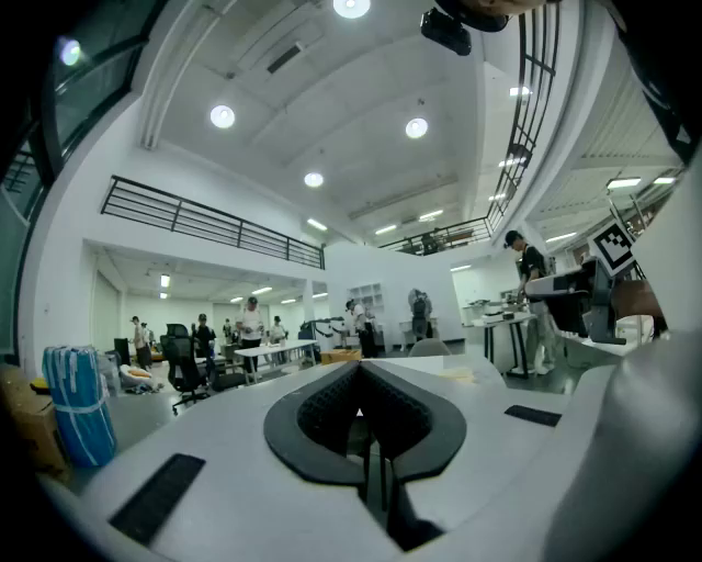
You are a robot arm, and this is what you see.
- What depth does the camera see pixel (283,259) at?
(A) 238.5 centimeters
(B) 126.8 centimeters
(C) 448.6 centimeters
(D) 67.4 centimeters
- (C)
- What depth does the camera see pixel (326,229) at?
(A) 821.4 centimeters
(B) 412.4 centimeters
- (A)
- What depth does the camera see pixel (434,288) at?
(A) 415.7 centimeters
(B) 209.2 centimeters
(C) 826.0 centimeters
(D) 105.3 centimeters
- (A)
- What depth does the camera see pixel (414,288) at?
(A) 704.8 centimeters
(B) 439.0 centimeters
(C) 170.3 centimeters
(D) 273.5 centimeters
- (B)
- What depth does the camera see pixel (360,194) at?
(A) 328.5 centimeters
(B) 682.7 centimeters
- (B)
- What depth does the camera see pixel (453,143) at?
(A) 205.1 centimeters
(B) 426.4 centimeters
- (B)
